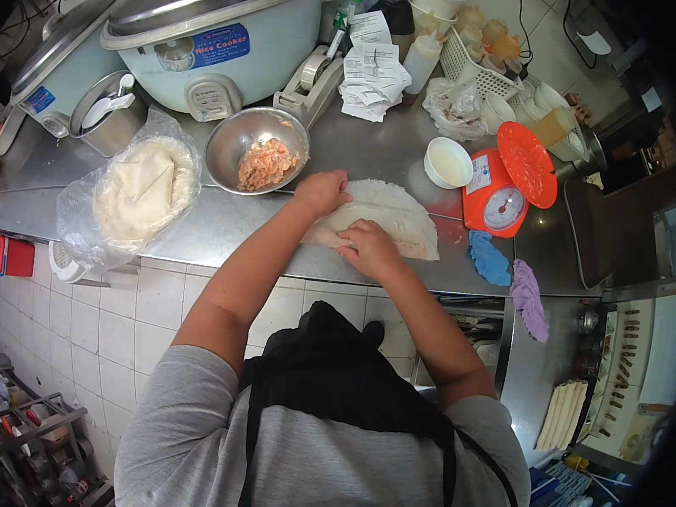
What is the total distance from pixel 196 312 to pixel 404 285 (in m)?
0.27

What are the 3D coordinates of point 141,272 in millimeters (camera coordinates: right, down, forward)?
(-1058, 105, 1107)

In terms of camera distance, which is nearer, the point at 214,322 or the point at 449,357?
the point at 214,322

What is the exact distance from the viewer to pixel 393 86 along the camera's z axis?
42.9 cm

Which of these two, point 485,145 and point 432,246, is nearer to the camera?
point 432,246

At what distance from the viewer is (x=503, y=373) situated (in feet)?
1.53

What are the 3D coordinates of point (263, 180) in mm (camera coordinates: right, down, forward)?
(-127, -127, 424)

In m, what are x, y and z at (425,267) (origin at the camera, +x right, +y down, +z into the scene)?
(0.165, 0.026, 0.470)

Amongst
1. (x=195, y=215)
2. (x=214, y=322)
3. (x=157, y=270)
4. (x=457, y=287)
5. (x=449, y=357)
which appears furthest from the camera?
(x=157, y=270)

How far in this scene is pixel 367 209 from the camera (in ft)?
1.49

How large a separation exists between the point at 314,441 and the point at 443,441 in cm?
11.8

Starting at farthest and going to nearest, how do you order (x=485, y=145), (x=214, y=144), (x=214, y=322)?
(x=485, y=145) → (x=214, y=144) → (x=214, y=322)

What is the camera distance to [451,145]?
46.1 cm

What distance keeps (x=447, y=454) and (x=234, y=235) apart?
0.43 metres

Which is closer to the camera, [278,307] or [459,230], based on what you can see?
[459,230]

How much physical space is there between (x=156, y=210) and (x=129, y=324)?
3.786 ft

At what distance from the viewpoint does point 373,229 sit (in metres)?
0.40

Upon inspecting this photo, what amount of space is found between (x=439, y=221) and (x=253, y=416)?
0.46 m

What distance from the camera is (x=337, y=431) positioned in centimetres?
18.4

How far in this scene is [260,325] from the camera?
1183 mm

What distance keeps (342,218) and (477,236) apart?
0.918 ft

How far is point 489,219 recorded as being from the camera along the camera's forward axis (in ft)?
1.53

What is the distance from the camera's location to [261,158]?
0.41m
